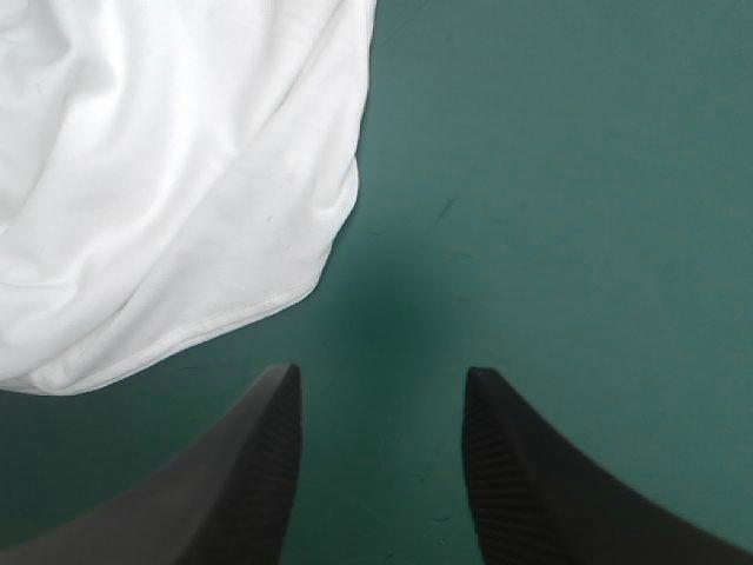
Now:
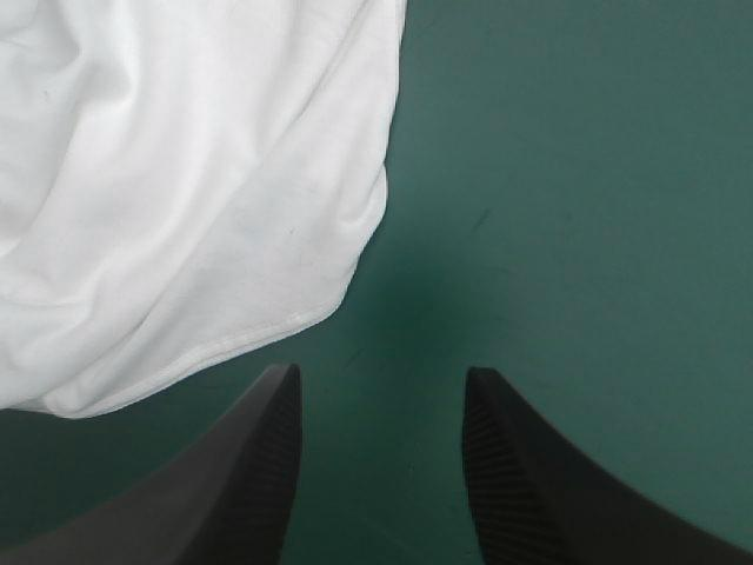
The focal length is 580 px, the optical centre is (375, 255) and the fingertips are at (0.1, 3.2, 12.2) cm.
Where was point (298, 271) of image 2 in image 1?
[275, 255]
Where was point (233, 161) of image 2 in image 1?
[214, 152]
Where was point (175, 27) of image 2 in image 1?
[160, 27]
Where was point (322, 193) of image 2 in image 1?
[298, 182]
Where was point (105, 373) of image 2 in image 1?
[90, 352]
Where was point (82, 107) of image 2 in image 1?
[71, 99]
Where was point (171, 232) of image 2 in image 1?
[154, 217]
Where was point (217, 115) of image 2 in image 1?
[198, 109]
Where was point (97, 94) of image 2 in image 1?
[85, 87]
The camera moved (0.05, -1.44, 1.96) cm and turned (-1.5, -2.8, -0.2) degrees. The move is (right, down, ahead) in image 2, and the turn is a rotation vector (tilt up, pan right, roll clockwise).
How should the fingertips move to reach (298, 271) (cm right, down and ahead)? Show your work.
In image 1: (275, 255)
Lens distortion: small
Without the rotation = (275, 255) rotated by (1.5, 2.8, 0.2) degrees = (304, 240)
Shift in y = 240 - 271 = -31 px
Pixels from centre = 240 - 255 = -15 px
Depth = (focal length * move down - pixels from centre * move ahead) / shift = (580 * (-1.44) - (-15) * 1.96) / (-31) = (-835.2 - (-29.4)) / (-31) = -805.8 / (-31) = 26.0 cm
Right of the camera = (x - centre x) * depth / focal length = (298 - 375) * 26.0 / 580 = -3.5 cm
Down from the camera = (y - centre y) * depth / focal length = (271 - 255) * 26.0 / 580 = 0.7 cm
Offset = (right, down, depth) - fingertips = (-3.5, 0.7, 26.0) - (0.1, 3.2, 12.2) = (-3.6, -2.5, 13.8) cm
Between the fingers? no
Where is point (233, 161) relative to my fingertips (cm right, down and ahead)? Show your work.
In image 1: (214, 152)
Lens distortion: small
Without the rotation = (214, 152) rotated by (1.5, 2.8, 0.2) degrees = (244, 137)
Shift in y = 137 - 161 = -24 px
Pixels from centre = 137 - 255 = -118 px
Depth = (focal length * move down - pixels from centre * move ahead) / shift = (580 * (-1.44) - (-118) * 1.96) / (-24) = (-835.2 - (-231.28)) / (-24) = -603.92 / (-24) = 25.2 cm
Right of the camera = (x - centre x) * depth / focal length = (233 - 375) * 25.2 / 580 = -6.2 cm
Down from the camera = (y - centre y) * depth / focal length = (161 - 255) * 25.2 / 580 = -4.1 cm
Offset = (right, down, depth) - fingertips = (-6.2, -4.1, 25.2) - (0.1, 3.2, 12.2) = (-6.3, -7.3, 13.0) cm
Between the fingers? no
